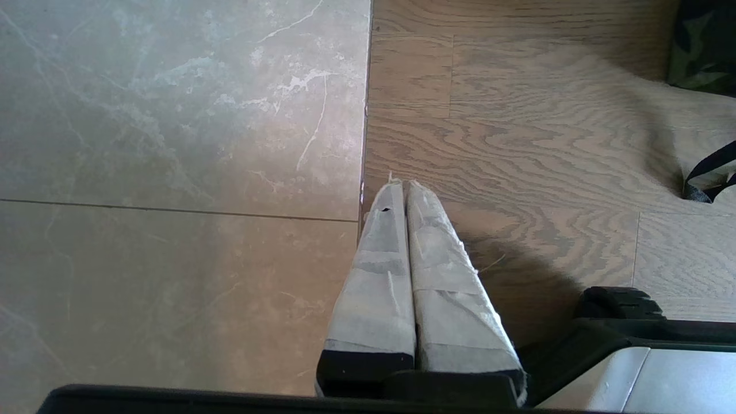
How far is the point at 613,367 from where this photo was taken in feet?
1.262

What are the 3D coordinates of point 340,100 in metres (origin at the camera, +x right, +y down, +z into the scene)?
(-0.048, -0.179, 0.589)

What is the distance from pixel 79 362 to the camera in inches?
25.04

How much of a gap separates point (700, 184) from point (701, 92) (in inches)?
5.64

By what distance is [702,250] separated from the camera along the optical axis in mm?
582

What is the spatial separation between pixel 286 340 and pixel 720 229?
28.20 inches

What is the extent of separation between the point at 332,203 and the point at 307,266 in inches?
4.31

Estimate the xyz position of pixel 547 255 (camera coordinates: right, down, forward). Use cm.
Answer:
(28.6, 6.9, 59.2)

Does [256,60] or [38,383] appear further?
[38,383]

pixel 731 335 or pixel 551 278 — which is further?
pixel 551 278

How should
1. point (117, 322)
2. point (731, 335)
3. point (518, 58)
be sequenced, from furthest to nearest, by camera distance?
point (117, 322) > point (518, 58) > point (731, 335)

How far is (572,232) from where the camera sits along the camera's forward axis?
58.8 centimetres

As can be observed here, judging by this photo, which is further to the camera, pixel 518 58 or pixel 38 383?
pixel 38 383

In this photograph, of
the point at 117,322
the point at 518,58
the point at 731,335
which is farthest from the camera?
the point at 117,322

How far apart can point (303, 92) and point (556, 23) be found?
41.0 cm

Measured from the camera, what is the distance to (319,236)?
59.7 cm

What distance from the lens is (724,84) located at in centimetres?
50.5

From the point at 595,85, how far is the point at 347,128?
0.396 m

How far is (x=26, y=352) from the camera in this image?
642mm

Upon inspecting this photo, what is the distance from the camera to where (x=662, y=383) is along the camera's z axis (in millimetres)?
370

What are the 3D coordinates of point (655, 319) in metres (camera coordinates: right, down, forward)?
(0.347, 0.131, 0.444)

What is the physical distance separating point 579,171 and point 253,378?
0.630 meters

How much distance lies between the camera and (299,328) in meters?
0.603
